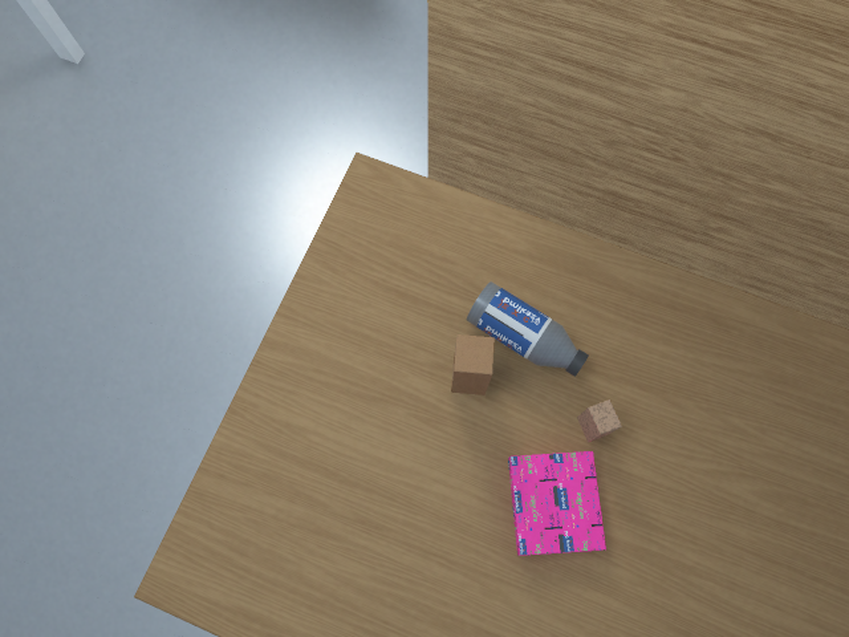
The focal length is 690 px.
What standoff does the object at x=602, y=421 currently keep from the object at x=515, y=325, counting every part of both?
approx. 4.2 cm

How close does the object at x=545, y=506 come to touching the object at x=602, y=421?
approx. 1.2 cm

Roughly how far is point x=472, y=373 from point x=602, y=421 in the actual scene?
approx. 15.4 cm

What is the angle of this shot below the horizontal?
approx. 72°

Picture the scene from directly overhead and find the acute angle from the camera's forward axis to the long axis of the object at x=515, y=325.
approx. 55°

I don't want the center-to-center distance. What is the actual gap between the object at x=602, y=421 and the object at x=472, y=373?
approx. 11.1 cm

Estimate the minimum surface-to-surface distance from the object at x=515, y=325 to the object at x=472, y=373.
approx. 2.3 cm

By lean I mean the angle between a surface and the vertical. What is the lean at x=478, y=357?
approx. 90°

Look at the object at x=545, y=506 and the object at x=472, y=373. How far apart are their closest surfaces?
approx. 7.8 cm

